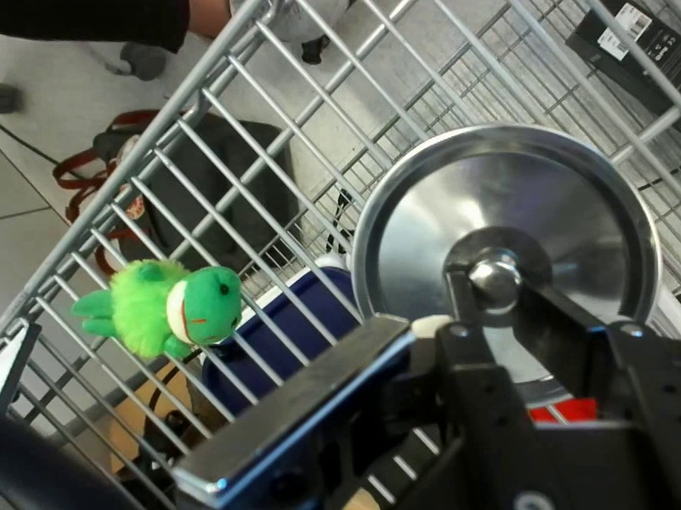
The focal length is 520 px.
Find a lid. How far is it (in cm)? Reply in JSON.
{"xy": [504, 192], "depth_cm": 18.0}
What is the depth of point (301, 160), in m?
1.009
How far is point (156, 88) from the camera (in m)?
0.932
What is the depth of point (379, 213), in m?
0.187
